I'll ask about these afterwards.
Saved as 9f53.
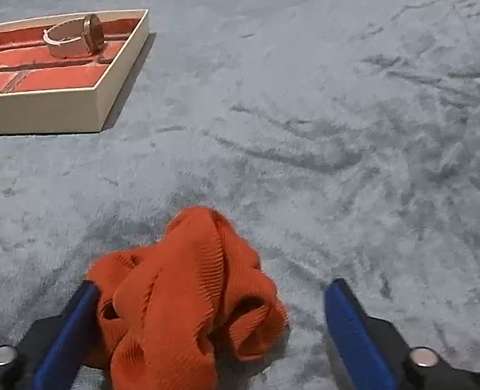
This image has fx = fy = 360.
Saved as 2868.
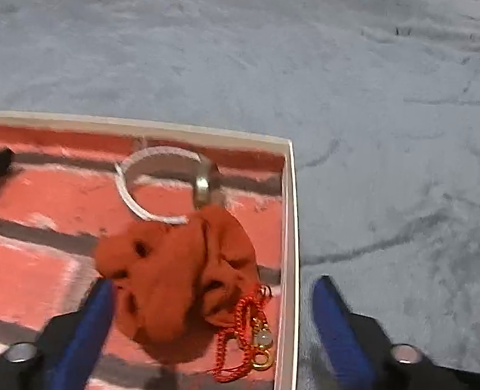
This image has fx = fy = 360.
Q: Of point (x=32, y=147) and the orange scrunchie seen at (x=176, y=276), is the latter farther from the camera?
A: No.
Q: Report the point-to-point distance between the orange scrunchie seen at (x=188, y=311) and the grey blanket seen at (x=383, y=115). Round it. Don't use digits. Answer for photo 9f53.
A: Twenty-three centimetres.
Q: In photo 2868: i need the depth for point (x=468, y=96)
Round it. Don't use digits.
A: Thirty-six centimetres.
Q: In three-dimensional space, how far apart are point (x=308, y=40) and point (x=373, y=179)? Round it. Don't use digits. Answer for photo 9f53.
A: Twenty centimetres.
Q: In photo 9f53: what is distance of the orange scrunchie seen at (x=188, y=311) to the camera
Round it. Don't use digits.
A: Eight centimetres.
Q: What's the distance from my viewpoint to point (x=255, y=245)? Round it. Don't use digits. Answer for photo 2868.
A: Twenty-three centimetres.
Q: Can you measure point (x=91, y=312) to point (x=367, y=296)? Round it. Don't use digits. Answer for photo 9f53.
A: Twelve centimetres.
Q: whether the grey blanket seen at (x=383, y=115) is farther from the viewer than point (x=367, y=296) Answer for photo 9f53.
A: Yes.
